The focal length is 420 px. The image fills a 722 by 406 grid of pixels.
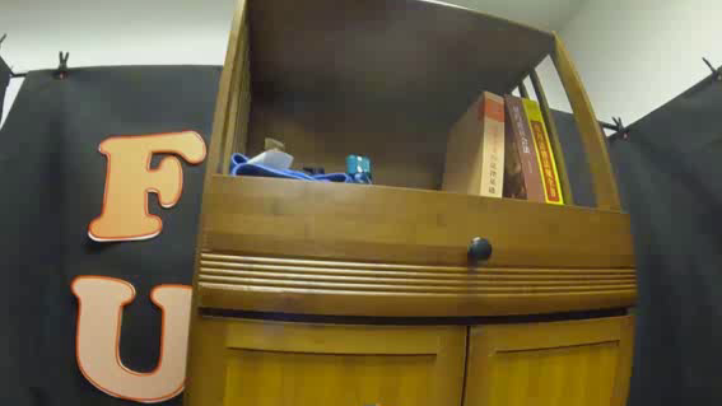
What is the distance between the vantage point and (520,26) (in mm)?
698

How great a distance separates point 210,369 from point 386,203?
0.258 m

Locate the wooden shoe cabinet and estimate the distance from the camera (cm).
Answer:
(417, 275), 40.4 cm

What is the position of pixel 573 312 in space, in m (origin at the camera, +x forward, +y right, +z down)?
(0.450, 0.277, 0.146)

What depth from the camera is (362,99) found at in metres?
0.905

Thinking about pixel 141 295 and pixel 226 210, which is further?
pixel 141 295

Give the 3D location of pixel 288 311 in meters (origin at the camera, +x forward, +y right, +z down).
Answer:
(0.361, -0.065, 0.114)

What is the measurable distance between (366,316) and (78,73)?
1.203 metres

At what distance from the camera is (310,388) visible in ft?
1.146

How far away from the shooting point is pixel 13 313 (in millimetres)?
646

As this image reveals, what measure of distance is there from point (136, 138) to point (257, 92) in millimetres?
361

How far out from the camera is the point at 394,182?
863 mm

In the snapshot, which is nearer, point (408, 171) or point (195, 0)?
point (408, 171)

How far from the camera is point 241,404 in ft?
1.071

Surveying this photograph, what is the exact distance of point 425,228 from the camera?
42.6 cm

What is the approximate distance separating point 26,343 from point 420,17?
46.03 inches

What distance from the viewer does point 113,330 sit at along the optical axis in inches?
28.99

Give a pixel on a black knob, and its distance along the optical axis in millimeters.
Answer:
(479,248), 417 millimeters

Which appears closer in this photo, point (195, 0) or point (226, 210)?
point (226, 210)
